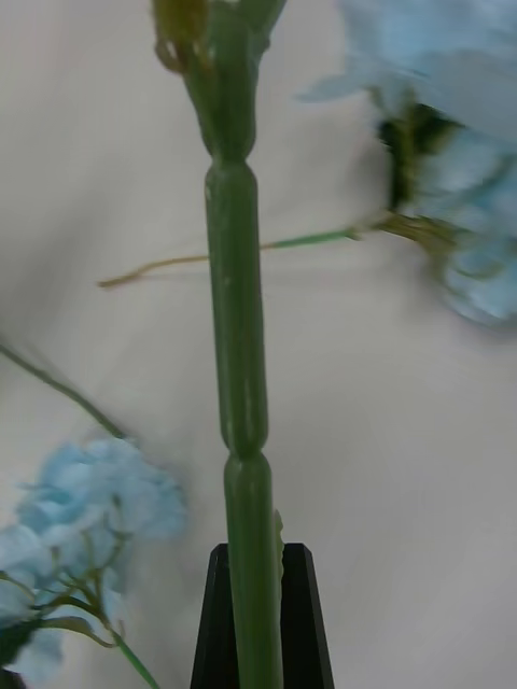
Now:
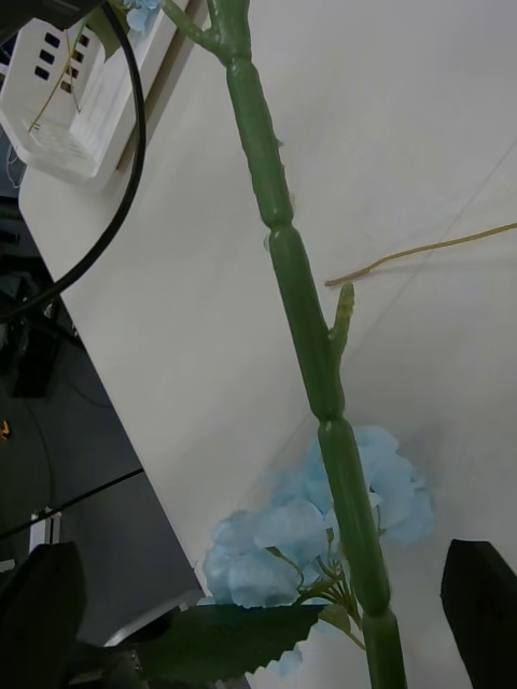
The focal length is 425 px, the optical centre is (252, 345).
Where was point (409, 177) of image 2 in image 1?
[176, 184]
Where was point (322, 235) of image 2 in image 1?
[98, 232]
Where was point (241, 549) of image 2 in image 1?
out of view
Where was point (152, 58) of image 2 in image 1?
out of view
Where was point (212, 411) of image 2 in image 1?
out of view
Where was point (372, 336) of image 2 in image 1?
[139, 340]
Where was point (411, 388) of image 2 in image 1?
[171, 392]
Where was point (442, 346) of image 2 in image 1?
[196, 353]
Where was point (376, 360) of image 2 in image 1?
[142, 364]
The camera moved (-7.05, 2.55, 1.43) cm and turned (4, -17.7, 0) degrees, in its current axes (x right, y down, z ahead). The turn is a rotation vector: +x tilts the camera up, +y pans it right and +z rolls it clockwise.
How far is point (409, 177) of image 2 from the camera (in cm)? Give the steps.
Same point in image 1: (176, 184)
Lens distortion: small
With the camera's turn undone = (176, 184) rotated by (-4, 17.7, 0) degrees = (309, 218)
Parallax in x = 309 - 409 = -100 px
Pixels from centre = 309 - 252 = 57 px
Depth = (focal length * move right - pixels from centre * move ahead) / parallax = (425 * (-7.05) - 57 * 1.43) / (-100) = (-2996.25 - 81.51) / (-100) = -3077.76 / (-100) = 30.8 cm
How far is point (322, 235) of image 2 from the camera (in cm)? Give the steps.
Same point in image 1: (98, 232)
Lens distortion: small
With the camera's turn undone = (98, 232) rotated by (-4, 17.7, 0) degrees = (237, 269)
Parallax in x = 237 - 322 = -85 px
Pixels from centre = 237 - 252 = -15 px
Depth = (focal length * move right - pixels from centre * move ahead) / parallax = (425 * (-7.05) - (-15) * 1.43) / (-85) = (-2996.25 - (-21.45)) / (-85) = -2974.8 / (-85) = 35.0 cm
